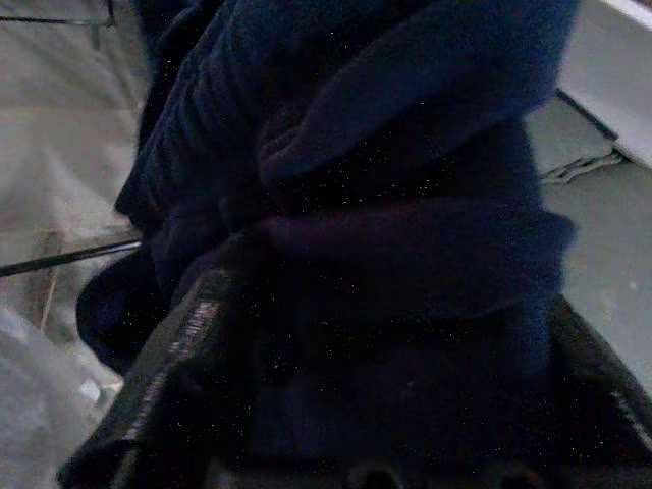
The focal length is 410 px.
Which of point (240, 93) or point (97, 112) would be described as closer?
point (240, 93)

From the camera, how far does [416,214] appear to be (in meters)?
0.064

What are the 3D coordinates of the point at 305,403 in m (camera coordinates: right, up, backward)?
(-0.004, -0.033, -0.084)

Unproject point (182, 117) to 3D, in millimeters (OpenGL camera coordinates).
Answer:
(-39, 34, -115)

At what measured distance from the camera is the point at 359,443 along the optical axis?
77 millimetres

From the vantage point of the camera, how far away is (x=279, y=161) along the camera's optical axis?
8.0 cm

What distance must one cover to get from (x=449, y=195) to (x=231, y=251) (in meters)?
0.046

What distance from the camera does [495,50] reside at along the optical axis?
2.26 inches

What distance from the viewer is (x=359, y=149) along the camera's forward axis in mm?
72

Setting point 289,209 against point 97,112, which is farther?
point 97,112

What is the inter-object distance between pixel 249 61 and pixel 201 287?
0.155 ft

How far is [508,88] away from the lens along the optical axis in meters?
0.060

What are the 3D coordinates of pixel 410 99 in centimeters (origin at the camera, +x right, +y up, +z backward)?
(1.3, 2.1, -6.3)

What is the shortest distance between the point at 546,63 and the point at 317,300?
55 millimetres

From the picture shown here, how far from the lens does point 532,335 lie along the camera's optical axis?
6.5cm

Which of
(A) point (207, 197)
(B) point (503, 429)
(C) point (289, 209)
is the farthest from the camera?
(A) point (207, 197)

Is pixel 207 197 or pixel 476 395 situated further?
pixel 207 197

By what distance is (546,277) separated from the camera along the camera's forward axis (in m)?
0.063

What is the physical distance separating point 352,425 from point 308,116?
0.189ft

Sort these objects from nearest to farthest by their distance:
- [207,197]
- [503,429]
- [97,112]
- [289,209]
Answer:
1. [503,429]
2. [289,209]
3. [207,197]
4. [97,112]

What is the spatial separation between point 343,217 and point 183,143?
0.220ft

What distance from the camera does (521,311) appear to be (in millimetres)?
65

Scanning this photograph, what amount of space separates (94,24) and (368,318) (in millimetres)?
1154
